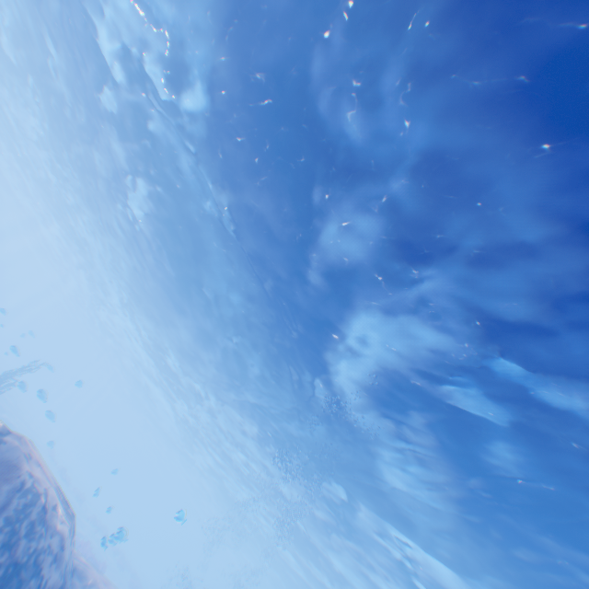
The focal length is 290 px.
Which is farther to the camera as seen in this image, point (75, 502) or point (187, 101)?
point (75, 502)

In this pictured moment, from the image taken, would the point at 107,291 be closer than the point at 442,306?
No

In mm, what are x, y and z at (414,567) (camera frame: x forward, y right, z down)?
(16656, 6793, 15433)

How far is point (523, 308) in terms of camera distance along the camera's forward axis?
766 centimetres

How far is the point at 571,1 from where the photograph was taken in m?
5.16

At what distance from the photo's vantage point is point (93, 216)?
27.5 meters

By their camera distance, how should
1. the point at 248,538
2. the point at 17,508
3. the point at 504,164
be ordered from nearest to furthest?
the point at 17,508
the point at 504,164
the point at 248,538

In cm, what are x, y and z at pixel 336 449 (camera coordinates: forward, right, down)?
(1677, 238, 883)

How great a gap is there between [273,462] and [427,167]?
24.2 m

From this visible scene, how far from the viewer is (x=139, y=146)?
1675cm

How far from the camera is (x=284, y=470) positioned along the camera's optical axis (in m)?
23.2

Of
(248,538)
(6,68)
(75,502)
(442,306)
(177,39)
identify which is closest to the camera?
(442,306)

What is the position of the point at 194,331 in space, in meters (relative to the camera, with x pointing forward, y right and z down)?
(23.20, -7.87, 2.94)

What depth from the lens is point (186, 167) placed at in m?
14.7

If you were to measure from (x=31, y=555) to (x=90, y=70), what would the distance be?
21.9 meters

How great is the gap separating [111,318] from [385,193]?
144 ft

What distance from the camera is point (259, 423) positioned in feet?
73.8

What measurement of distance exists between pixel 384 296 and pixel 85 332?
75.8 m

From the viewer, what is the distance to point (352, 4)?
7.27m

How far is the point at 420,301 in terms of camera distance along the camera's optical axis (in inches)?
373

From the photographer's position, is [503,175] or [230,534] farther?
[230,534]

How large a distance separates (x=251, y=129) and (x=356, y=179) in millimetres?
4734

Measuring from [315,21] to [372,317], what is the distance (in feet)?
29.8
